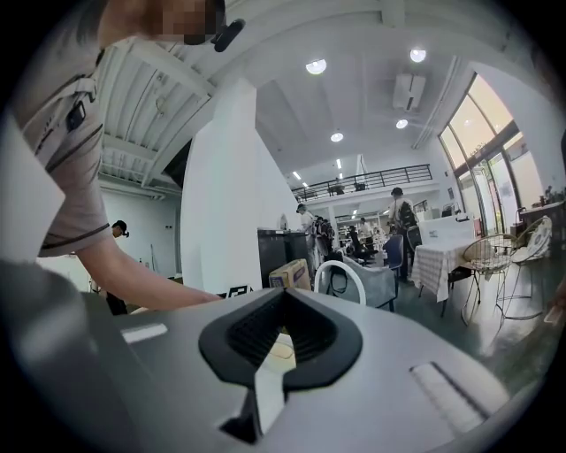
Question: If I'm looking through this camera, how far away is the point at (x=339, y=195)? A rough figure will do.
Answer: 569 centimeters.

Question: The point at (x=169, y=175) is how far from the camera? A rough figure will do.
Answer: 217 centimeters.

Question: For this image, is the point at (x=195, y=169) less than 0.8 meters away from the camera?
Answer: No.

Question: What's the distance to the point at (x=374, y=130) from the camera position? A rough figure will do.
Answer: 433 centimeters.

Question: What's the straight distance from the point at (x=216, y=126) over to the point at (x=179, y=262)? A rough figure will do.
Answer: 401 centimeters.

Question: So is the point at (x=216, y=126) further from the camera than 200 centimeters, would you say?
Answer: No.

